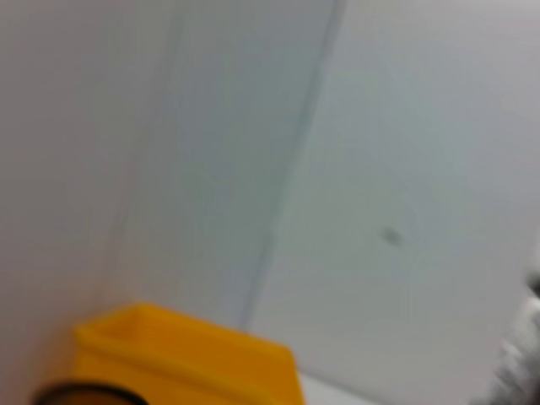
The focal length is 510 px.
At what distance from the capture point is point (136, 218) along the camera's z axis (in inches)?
21.02

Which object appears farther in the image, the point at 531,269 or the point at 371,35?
the point at 371,35

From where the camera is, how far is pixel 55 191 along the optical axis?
1.411 feet

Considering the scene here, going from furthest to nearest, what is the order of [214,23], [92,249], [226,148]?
[226,148] → [214,23] → [92,249]

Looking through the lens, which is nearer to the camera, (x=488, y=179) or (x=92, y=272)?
(x=92, y=272)

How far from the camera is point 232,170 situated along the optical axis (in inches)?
26.99

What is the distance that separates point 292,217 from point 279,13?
34.2 centimetres

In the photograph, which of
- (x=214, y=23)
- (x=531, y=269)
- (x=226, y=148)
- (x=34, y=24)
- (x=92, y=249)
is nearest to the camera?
(x=34, y=24)

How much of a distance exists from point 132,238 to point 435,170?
49.3cm

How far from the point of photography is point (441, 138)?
806mm

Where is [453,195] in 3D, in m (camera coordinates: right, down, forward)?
(0.290, -0.014, 0.794)

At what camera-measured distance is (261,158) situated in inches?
29.60

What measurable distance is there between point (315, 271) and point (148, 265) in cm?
36.1

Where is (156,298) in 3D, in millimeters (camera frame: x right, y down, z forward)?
(-127, 111, 610)

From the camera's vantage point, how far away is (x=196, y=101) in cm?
57.2

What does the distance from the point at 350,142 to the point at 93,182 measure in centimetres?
49.9

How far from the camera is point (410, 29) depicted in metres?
0.83

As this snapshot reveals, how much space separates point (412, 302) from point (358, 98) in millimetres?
342

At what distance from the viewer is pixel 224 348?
0.56 metres

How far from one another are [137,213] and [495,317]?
0.55m

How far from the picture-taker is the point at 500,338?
0.76 m

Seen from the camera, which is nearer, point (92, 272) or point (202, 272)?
point (92, 272)

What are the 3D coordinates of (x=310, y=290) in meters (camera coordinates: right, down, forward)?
(0.077, 0.145, 0.865)
